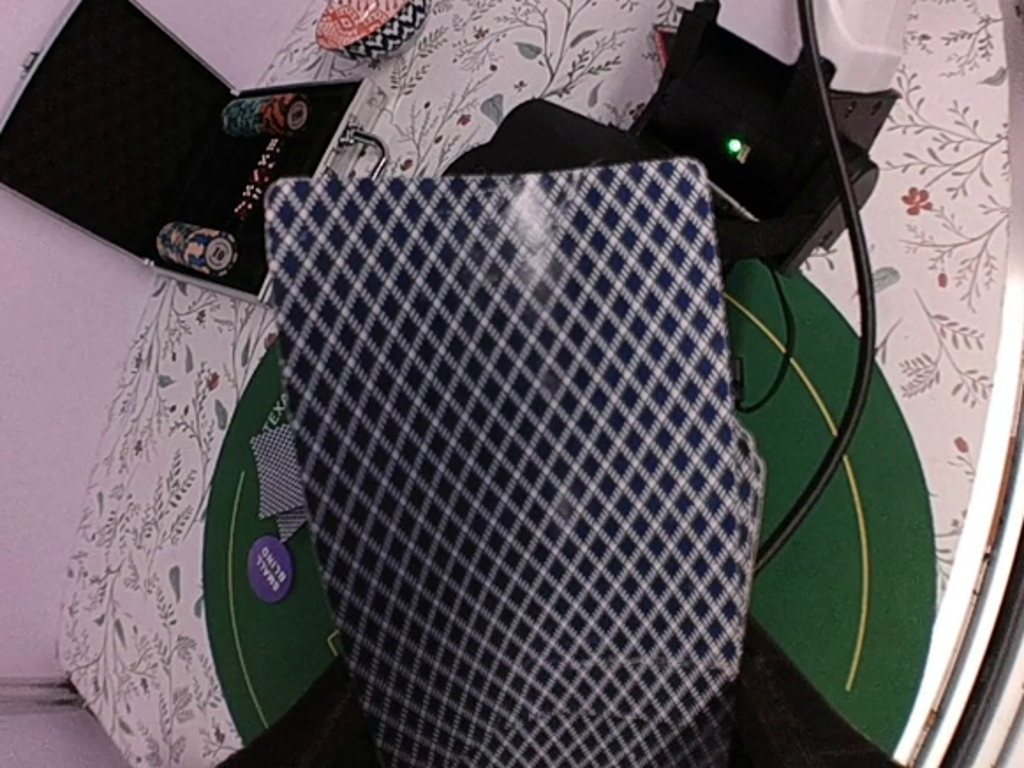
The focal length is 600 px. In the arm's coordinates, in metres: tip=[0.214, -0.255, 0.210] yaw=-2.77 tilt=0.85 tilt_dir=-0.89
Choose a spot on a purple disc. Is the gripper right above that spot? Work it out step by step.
Purple disc: at (268, 561)
Spot straight below the gripper: (561, 641)
Gap right in the image ≈ -0.288 m
Gap up in the image ≈ -0.003 m
Image right, in the arm's axes = (cos(yaw), sin(yaw)) = (cos(-2.77), sin(-2.77)) = (-0.932, -0.363)
Image up, in the arm's axes = (-sin(yaw), cos(yaw)) = (0.363, -0.932)
Move = gap right · image right + gap up · image up = -0.288 · (-0.932, -0.363) + (-0.003) · (0.363, -0.932) = (0.267, 0.107) m
New position = tip + move = (0.214, -0.255) + (0.267, 0.107) = (0.481, -0.148) m
Distance to move = √(0.267² + 0.107²) = 0.288 m
Lined up (within 0.02 m)? 0.288 ≥ 0.02, so no
